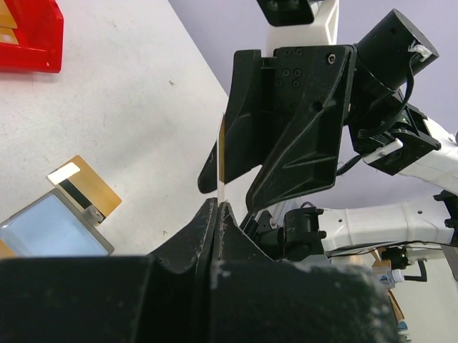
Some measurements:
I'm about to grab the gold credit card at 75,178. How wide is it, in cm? I'd say 4.6 cm.
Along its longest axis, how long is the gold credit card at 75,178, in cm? Around 8.3 cm, longest side.
